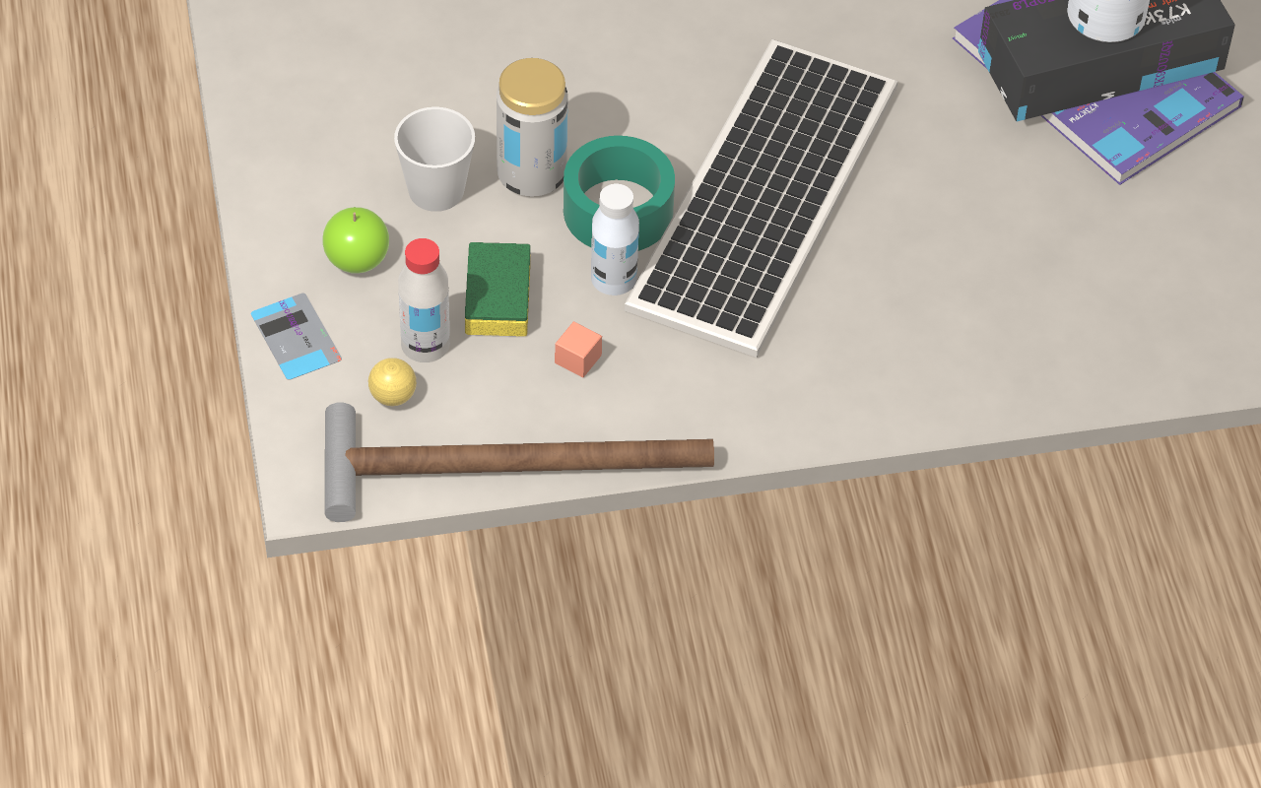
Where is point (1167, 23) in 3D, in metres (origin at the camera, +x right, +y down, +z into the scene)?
(0.508, -0.350, 3.301)

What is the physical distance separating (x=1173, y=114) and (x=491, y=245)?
2.197 feet

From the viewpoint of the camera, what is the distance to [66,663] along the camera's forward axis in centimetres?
395.3

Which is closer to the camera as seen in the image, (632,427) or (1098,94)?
(632,427)

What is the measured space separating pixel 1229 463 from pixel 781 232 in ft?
3.708

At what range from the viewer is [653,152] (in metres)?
3.231

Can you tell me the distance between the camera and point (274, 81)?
3336 millimetres

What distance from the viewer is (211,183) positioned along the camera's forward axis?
4.384 m

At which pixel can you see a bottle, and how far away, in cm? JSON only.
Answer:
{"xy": [424, 302], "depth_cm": 306.9}

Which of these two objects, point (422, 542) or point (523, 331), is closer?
point (523, 331)

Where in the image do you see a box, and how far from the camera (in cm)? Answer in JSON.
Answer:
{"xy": [1091, 69], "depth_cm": 328.1}

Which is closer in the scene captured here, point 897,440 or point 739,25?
point 897,440

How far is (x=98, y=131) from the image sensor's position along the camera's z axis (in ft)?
14.540

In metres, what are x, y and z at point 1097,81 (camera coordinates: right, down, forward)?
(0.441, -0.295, 3.299)

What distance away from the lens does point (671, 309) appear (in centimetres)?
316.3

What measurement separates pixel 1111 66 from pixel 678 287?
18.68 inches

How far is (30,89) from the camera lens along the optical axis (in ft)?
14.672

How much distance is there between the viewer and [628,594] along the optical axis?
4028mm

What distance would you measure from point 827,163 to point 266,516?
0.640 m
